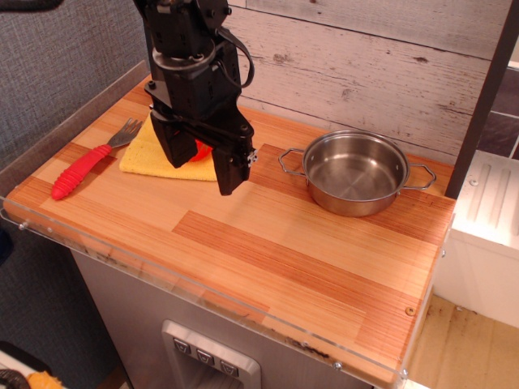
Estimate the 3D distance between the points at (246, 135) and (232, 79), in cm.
4.8
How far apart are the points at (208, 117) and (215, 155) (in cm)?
2.6
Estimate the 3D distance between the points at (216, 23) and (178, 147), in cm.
11.8
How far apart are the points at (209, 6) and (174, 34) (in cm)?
2.6
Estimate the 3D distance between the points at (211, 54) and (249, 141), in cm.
6.1
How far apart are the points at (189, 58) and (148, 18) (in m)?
0.033
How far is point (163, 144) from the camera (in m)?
0.385
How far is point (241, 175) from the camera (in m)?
0.374
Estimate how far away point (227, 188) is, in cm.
36.2
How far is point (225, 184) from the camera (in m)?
0.359
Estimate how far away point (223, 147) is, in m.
0.335
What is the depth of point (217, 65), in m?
0.324
